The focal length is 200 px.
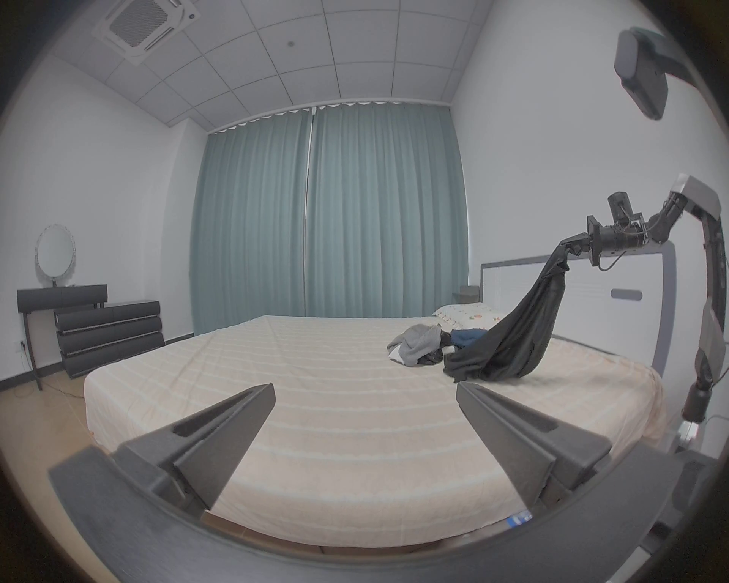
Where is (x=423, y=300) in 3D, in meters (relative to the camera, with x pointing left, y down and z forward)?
(-0.610, 0.103, 1.957)

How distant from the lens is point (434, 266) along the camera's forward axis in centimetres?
193.1

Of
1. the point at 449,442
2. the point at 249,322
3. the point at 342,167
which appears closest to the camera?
the point at 449,442

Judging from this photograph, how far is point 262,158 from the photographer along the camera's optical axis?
1.91 meters

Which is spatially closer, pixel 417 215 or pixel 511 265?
pixel 511 265

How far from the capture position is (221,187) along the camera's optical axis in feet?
6.41

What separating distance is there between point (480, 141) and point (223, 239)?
2906 mm

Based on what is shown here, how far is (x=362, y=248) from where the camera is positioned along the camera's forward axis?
1.93 meters

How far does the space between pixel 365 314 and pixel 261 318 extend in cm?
97.7

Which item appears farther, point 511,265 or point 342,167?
point 342,167

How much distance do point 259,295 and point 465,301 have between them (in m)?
2.14

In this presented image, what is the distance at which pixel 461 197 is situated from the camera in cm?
186.1

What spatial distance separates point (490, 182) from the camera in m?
1.36

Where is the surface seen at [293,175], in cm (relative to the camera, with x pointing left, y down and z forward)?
(76.5, -126.6, 190.8)

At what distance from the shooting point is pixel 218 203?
1967mm

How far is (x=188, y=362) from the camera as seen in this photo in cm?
59.1

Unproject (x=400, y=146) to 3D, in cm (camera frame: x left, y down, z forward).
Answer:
(-40.9, -158.7, 185.3)

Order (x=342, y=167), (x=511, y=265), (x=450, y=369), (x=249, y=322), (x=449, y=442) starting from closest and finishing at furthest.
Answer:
(x=449, y=442), (x=450, y=369), (x=511, y=265), (x=249, y=322), (x=342, y=167)

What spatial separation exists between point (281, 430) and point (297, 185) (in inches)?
86.10

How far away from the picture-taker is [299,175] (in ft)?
6.25

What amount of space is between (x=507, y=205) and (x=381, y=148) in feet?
4.71

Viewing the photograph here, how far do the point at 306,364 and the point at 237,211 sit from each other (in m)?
2.14

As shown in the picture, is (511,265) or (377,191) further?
(377,191)
